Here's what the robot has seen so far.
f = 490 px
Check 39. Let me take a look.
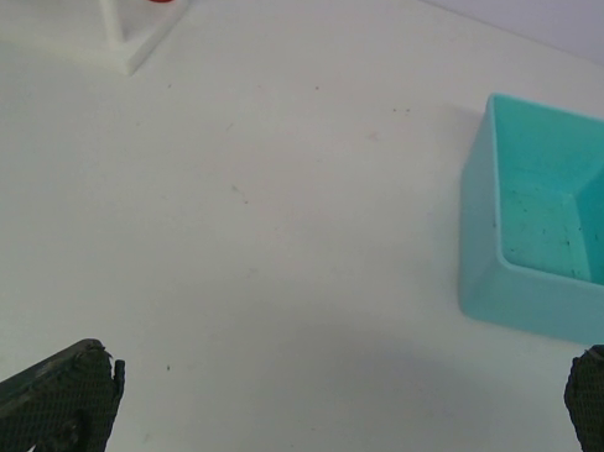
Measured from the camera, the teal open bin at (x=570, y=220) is 34.5 cm away.
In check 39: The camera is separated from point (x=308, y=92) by 40.4 cm.
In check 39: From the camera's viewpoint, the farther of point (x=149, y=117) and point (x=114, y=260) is point (x=149, y=117).
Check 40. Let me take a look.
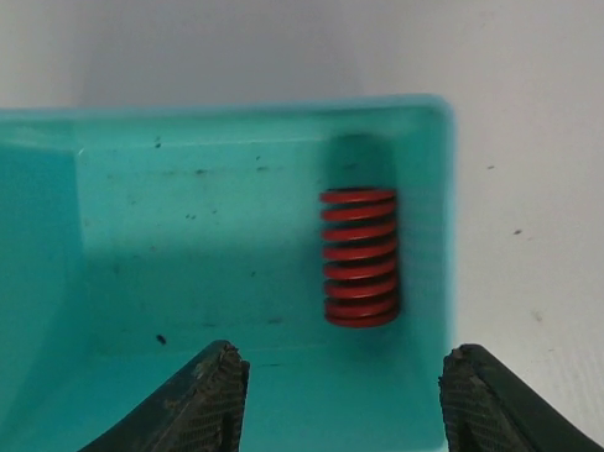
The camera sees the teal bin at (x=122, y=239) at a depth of 20.6 cm.
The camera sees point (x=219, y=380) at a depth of 8.2 cm.
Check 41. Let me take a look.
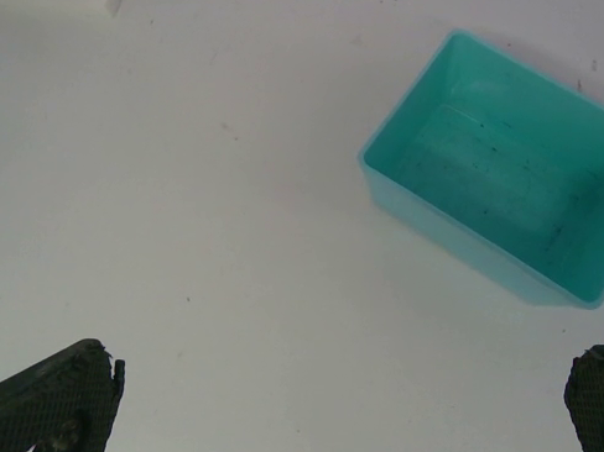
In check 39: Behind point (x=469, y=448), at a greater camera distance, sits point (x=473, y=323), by 4.2 cm.
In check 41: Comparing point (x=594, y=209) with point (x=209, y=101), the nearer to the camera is point (x=594, y=209).
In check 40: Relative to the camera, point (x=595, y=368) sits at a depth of 22.4 cm.
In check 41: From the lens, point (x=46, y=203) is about 35.4 cm away.
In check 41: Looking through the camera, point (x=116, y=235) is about 34.1 cm away.
